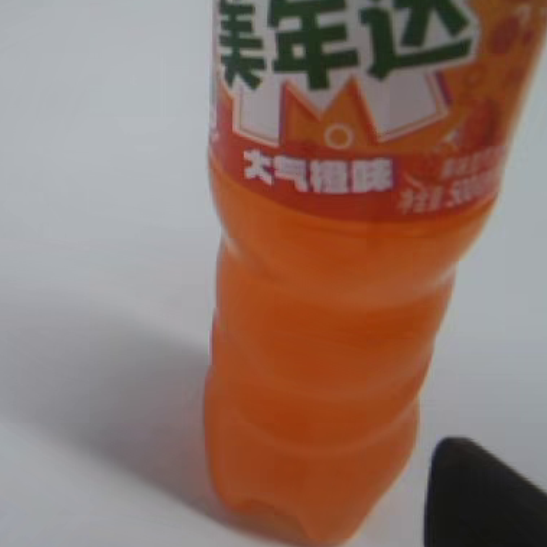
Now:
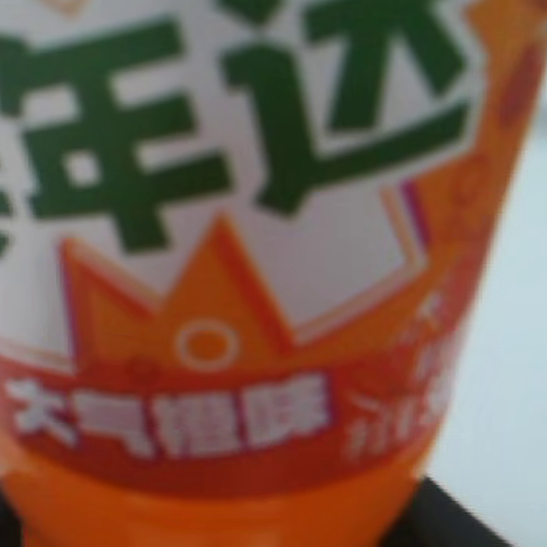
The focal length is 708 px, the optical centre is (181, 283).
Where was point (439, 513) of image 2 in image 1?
on the gripper
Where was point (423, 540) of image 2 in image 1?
on the gripper
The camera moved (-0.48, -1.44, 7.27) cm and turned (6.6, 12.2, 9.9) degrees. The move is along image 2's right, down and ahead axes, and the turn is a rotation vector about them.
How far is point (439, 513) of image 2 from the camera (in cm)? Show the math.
In image 1: it moves with the camera, so can't triangulate
Depth by eye ≈ 9.2 cm
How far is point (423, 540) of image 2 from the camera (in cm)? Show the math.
In image 1: it moves with the camera, so can't triangulate
Depth by eye ≈ 8.8 cm
